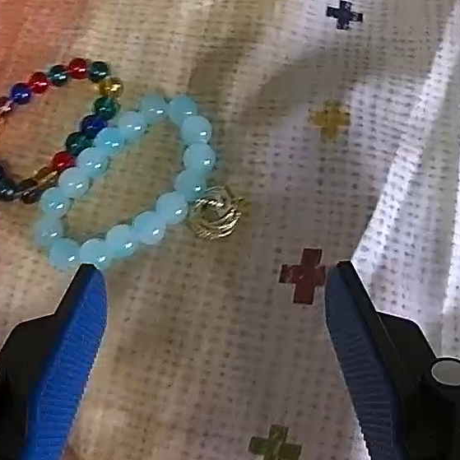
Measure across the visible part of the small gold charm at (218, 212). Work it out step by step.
Actual size ≈ 2.0 cm
Endpoints: (196, 235), (235, 195)
Size in the image = √((235 − 196)² + (235 − 195)²) = 56 px
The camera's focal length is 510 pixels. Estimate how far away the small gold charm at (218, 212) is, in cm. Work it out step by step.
Depth = focal length × actual size ÷ size in the image = 510 × 2.0 ÷ 56 = 18.2 cm
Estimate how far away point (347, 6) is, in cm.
21.3
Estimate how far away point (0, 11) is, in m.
0.23
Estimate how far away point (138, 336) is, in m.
0.16
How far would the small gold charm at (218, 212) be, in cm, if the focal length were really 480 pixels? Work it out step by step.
Depth = focal length × actual size ÷ size in the image = 480 × 2.0 ÷ 56 = 17.1 cm
